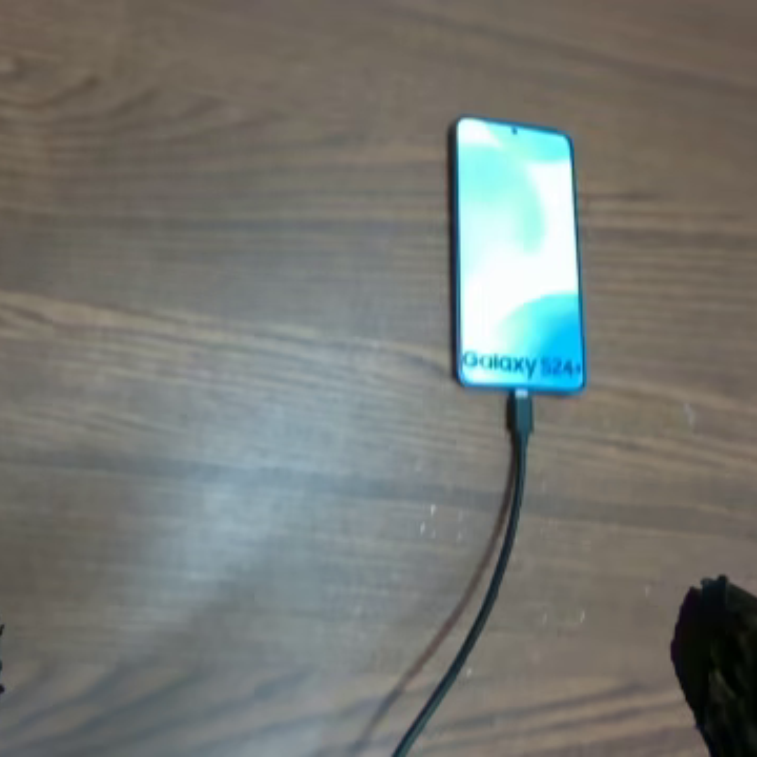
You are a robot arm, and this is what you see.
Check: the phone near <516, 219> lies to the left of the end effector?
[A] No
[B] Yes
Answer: A
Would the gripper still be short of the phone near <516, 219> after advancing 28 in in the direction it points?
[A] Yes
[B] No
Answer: B
